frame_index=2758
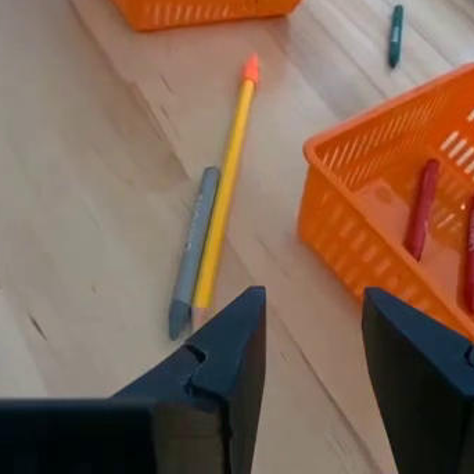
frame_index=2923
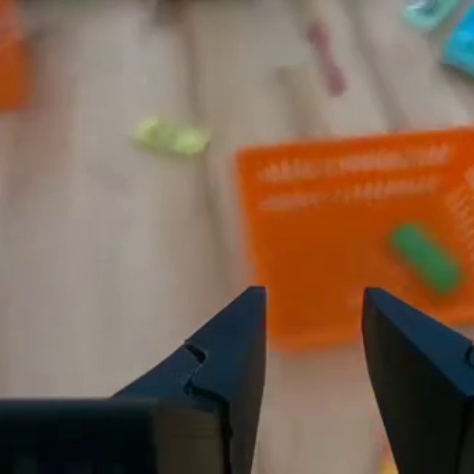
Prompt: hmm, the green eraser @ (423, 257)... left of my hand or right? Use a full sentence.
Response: To line up with the green eraser @ (423, 257), the gripper must shift right.

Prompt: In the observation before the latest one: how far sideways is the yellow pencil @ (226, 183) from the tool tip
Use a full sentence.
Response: Taken left-right from the claw, the yellow pencil @ (226, 183) is located 3.6 centimetres to the left.

